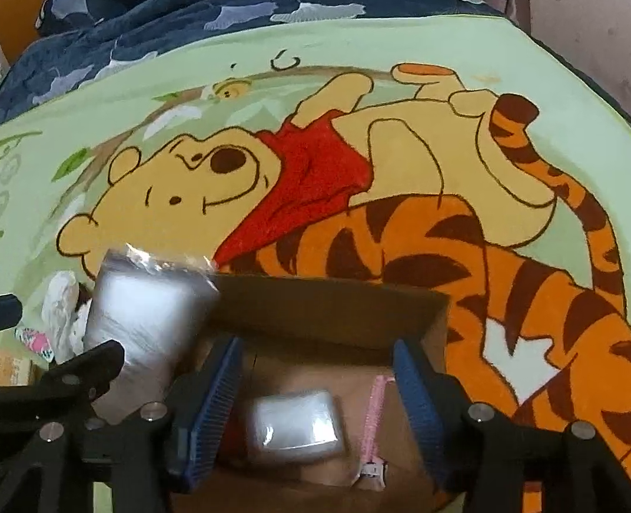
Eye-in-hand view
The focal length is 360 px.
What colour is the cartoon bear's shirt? The cartoon bear's shirt is red.
41cm — is point (42, 119) closer than that to the camera? no
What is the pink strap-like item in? The open cardboard box.
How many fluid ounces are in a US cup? There are 8 US fluid ounces in a US cup.
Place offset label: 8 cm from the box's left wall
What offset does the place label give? The place label gives an offset of 8 cm.
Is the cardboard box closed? No, it's open.
What's the range from the camera to the white pack seen at (295, 426), in centimeters? approx. 28cm
